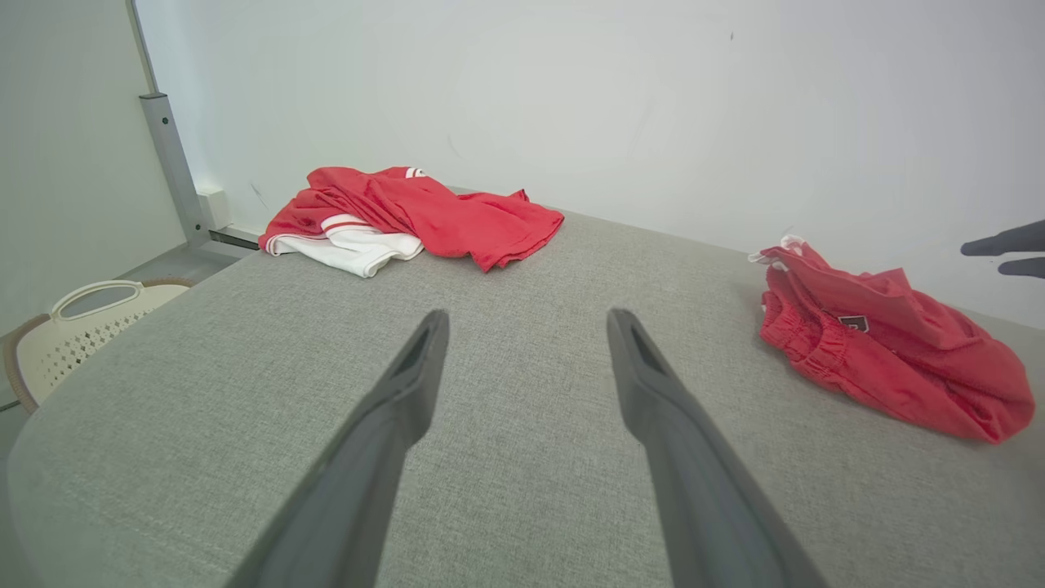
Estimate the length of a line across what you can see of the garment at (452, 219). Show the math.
Real span ≈ 27.8 cm
Edge pixels: (288, 203), (557, 230)
Span in pixels = √((557 - 288)² + (230 - 203)²) = 270 px
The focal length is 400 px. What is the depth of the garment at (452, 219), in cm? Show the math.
Depth = focal length · real span / span in pixels = 400 · 27.8 / 270 = 41.2 cm
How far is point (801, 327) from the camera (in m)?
0.29
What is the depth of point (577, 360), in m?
0.28
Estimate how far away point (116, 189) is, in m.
0.69
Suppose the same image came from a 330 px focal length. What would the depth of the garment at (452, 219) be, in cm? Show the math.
Depth = focal length · real span / span in pixels = 330 · 27.8 / 270 = 34.0 cm
